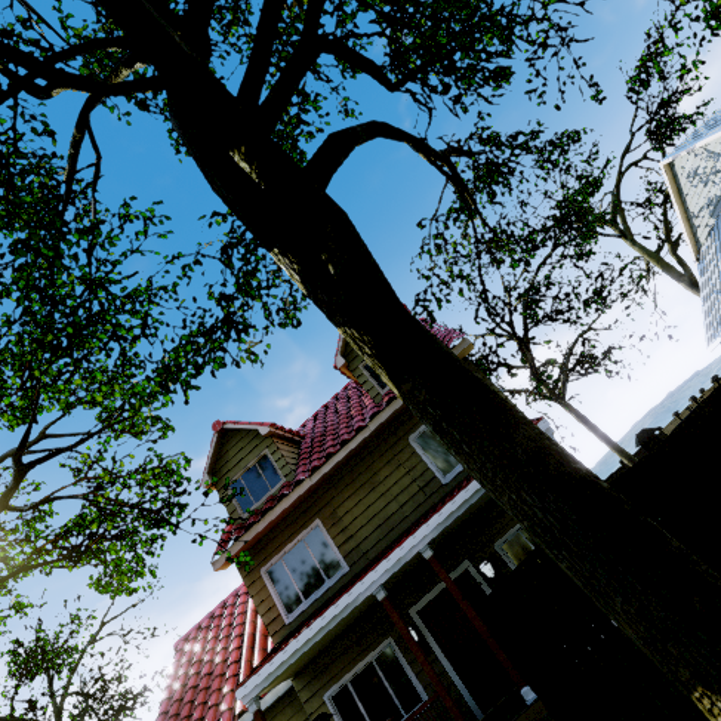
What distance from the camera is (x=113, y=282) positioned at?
33.8 feet

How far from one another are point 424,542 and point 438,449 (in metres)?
2.84

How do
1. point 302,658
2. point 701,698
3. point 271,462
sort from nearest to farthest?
point 701,698 < point 302,658 < point 271,462

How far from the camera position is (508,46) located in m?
12.4

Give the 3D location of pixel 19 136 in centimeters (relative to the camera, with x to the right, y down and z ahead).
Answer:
(-570, -374, 756)

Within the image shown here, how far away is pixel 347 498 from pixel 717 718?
1002 cm

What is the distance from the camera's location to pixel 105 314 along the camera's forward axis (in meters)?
10.1

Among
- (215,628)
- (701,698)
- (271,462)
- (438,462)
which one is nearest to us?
(701,698)

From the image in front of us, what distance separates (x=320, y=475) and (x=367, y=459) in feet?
4.12

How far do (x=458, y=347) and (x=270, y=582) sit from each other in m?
7.49

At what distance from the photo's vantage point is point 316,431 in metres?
14.8

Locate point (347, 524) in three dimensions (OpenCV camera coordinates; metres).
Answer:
(-0.35, 3.98, 12.02)

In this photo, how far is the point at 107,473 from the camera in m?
19.5

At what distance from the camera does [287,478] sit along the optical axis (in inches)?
509

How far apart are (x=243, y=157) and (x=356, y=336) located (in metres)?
1.59

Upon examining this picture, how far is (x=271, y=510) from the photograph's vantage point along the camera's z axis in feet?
42.0

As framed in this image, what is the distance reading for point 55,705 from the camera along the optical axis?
25534 mm

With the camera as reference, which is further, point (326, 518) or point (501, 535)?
point (326, 518)

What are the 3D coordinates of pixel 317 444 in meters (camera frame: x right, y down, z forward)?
(-1.23, 2.32, 13.56)

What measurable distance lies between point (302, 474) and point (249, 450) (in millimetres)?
2038

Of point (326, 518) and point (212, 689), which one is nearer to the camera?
point (326, 518)

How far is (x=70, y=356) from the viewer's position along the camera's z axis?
10184mm
